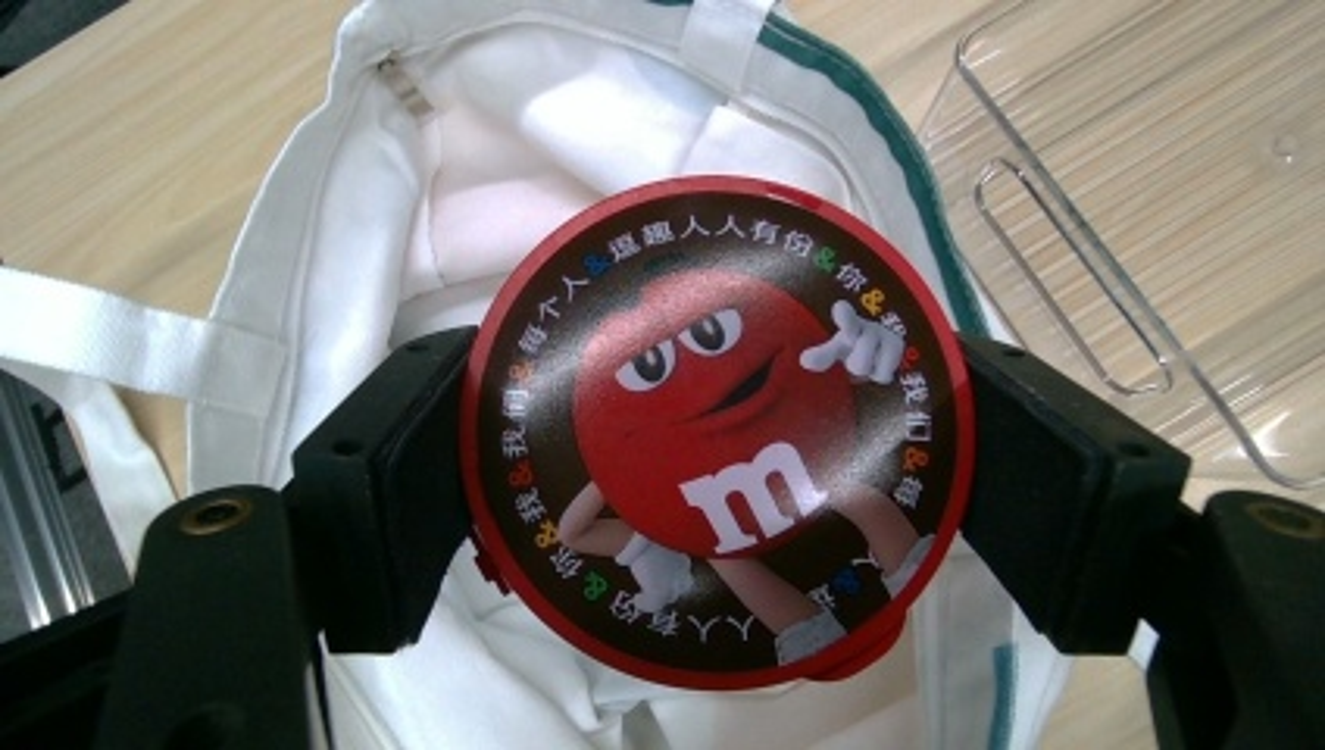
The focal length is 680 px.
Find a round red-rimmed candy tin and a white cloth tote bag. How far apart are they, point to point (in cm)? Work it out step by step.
Round red-rimmed candy tin: at (720, 435), depth: about 7.9 cm
White cloth tote bag: at (514, 107), depth: about 25.3 cm
Difference in the image plane: about 12.4 cm
Depth difference = 25.3 - 7.9 = 17.4 cm
Total distance = sqrt(difference in the image plane^2 + depth difference^2) = sqrt(12.4^2 + 17.4^2) = 21.4 cm
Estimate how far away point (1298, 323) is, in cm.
25.6
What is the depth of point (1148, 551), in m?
0.068
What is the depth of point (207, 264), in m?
0.304
